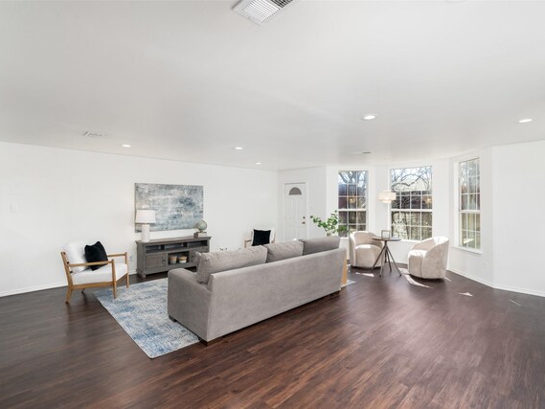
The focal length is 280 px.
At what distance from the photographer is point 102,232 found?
5.40m

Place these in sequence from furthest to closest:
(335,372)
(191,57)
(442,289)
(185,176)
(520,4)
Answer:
(185,176) → (442,289) → (335,372) → (191,57) → (520,4)

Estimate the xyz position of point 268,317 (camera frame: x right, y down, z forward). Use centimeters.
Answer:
(-4, 143, 348)

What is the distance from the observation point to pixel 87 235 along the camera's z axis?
524 cm

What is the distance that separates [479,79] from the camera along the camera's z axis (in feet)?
6.78

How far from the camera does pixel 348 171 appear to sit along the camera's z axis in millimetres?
7201

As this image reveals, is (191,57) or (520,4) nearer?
(520,4)

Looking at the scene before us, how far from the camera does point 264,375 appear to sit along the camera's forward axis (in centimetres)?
237

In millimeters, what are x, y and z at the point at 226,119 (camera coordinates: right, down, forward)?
(-529, -995, 3242)

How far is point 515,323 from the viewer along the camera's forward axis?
3.28 m

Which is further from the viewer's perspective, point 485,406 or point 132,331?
point 132,331

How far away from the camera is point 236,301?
3.04 m

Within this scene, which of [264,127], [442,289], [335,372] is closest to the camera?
[335,372]

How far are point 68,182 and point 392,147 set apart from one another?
18.9 feet

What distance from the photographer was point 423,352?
2678 millimetres

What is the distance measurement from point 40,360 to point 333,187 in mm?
6105

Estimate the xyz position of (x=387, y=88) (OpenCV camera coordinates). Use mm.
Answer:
(975, -979, 2286)

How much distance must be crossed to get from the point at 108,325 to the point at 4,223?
279cm

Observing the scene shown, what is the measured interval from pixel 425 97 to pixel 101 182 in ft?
18.2

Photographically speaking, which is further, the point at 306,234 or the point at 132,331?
the point at 306,234

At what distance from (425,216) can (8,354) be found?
7.23 m

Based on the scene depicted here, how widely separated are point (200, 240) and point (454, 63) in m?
5.61

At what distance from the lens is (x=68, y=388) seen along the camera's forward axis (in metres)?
2.26
